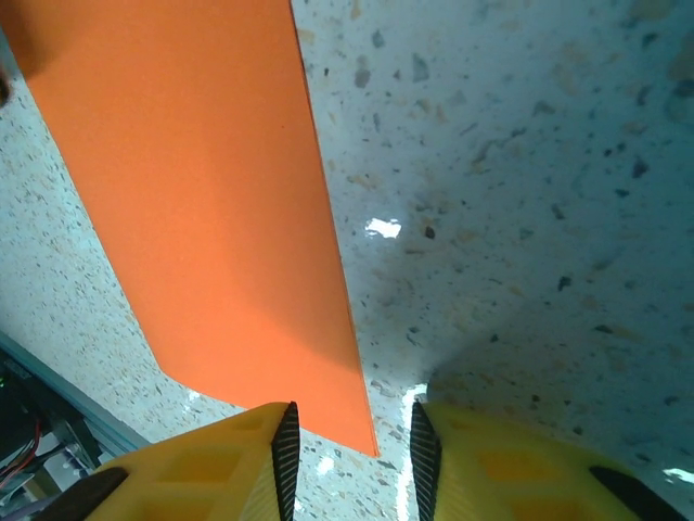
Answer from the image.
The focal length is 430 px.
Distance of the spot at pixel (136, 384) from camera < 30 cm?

yes

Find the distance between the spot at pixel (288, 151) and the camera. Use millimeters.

82 mm

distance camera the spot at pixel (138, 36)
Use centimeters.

9.1 cm

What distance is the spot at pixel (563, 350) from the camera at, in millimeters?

68 mm

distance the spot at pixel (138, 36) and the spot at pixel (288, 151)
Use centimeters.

4.5 cm

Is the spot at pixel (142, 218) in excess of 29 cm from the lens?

no

